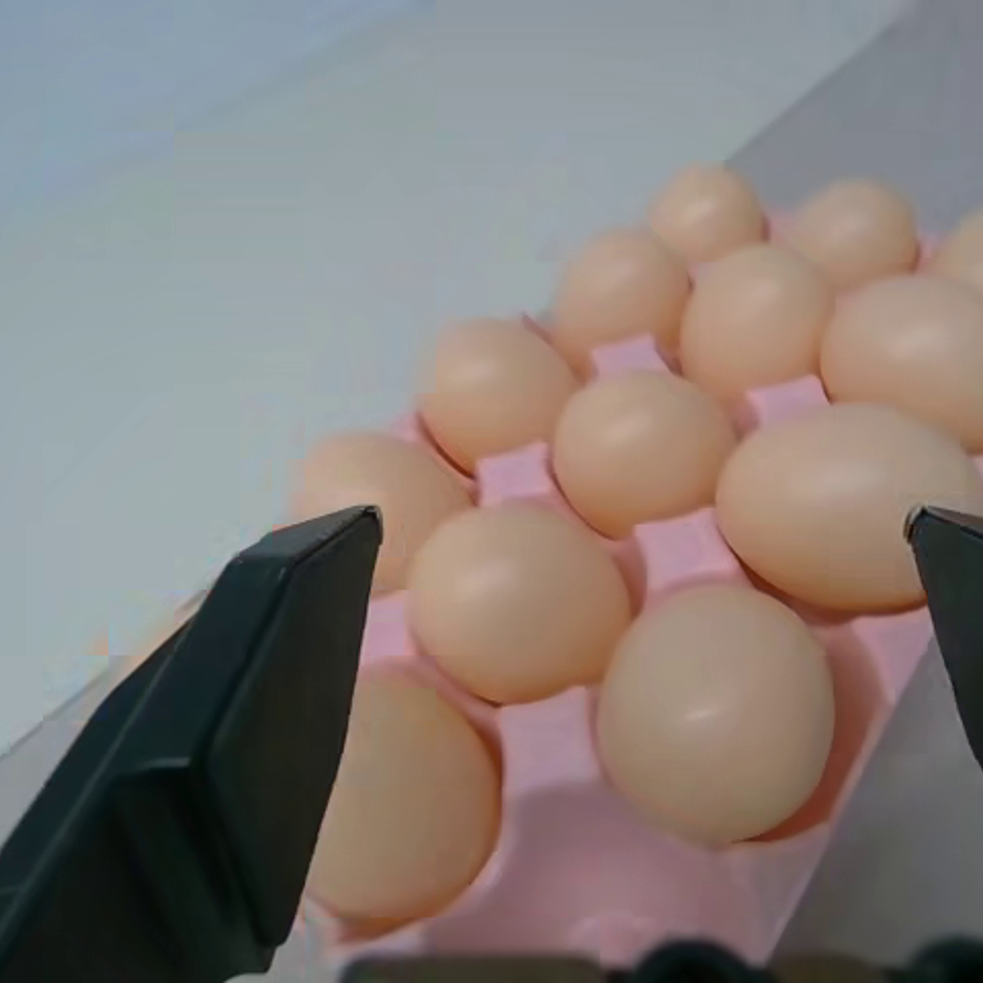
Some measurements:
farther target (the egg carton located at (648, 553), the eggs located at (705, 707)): The egg carton.
